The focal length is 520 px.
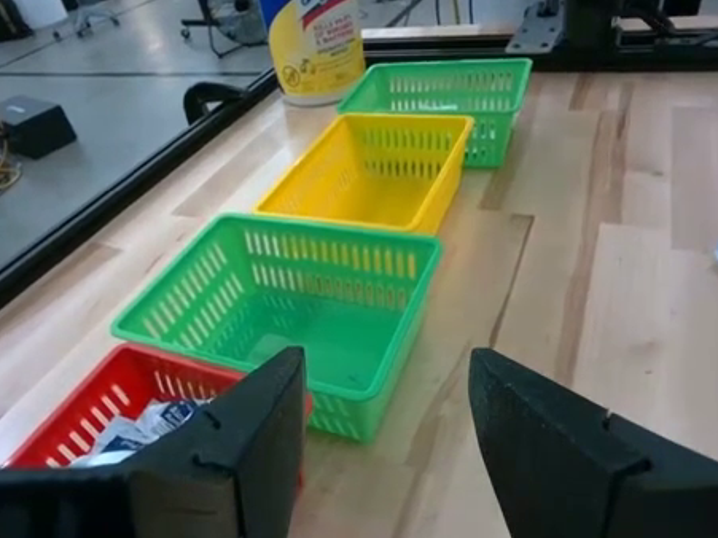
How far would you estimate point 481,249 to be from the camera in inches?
14.22

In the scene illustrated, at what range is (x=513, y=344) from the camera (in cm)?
29.3

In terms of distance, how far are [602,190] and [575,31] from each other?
25.4 cm

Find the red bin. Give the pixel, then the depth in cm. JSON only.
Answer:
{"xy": [139, 422], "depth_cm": 22.2}

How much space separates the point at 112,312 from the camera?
0.366 meters

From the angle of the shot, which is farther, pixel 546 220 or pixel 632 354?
pixel 546 220

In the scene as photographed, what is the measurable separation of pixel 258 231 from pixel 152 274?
0.398ft

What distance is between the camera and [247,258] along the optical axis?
344 mm

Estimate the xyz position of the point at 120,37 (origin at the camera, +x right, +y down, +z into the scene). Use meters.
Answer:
(-2.166, -2.098, 4.606)

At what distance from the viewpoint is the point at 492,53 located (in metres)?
0.613

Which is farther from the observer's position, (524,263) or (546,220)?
(546,220)

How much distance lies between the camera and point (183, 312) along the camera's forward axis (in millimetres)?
305

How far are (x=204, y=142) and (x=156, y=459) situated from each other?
0.551 meters

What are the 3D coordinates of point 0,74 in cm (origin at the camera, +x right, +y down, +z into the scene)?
(-300.8, -163.7, 421.6)

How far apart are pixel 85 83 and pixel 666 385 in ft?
14.258

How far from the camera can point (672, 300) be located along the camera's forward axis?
30.2 cm

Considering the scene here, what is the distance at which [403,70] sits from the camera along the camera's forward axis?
508mm

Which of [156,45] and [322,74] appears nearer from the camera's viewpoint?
[322,74]
